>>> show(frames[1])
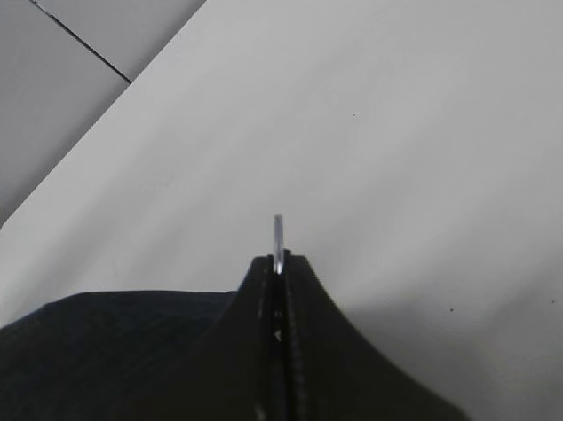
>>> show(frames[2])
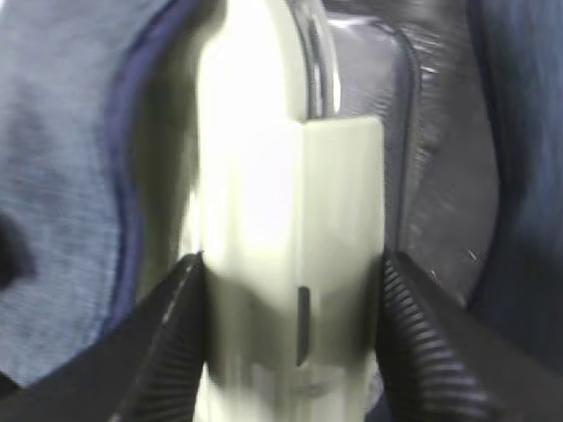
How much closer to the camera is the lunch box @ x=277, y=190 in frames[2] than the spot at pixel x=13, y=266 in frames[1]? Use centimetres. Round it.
53
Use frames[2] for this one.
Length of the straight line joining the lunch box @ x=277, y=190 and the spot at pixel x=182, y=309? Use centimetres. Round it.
3
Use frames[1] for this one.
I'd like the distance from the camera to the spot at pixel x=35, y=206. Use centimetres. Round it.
68
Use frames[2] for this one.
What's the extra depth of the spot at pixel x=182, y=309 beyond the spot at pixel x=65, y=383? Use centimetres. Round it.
2
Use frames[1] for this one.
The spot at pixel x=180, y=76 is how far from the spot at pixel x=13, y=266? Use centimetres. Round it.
35
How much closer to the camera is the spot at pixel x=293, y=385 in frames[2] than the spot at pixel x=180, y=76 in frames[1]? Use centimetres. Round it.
50
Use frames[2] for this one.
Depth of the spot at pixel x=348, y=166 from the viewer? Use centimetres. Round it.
10
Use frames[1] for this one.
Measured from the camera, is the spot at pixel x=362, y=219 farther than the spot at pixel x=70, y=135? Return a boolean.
false
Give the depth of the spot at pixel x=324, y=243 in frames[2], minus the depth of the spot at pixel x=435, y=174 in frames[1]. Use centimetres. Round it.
-20
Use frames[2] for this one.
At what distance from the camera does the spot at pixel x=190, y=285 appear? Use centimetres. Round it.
10
